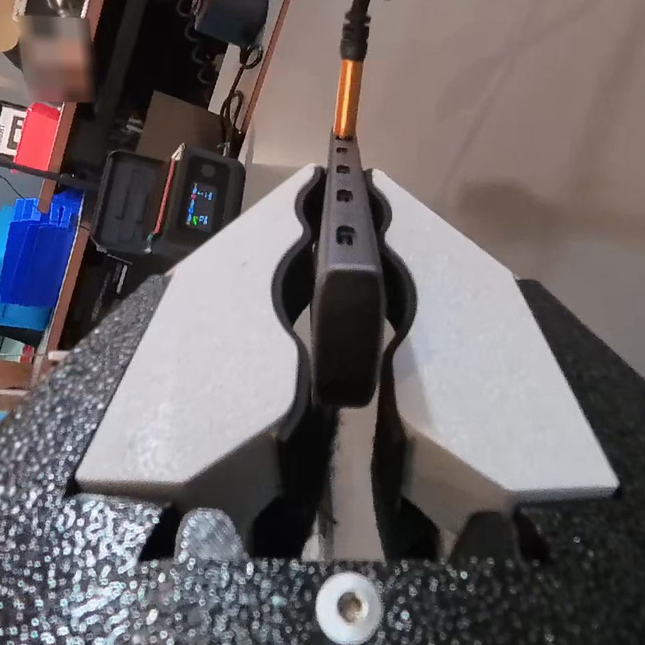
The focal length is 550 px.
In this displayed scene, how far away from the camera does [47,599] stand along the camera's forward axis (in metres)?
0.060

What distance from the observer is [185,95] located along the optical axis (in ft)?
5.838

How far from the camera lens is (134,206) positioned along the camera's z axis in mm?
410

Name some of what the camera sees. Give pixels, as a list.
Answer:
- red box (38, 141)

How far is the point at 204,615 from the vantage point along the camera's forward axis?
0.180ft

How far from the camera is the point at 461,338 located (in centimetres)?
8.4

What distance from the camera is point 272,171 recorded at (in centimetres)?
34.6

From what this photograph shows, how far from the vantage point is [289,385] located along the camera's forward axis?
0.079m
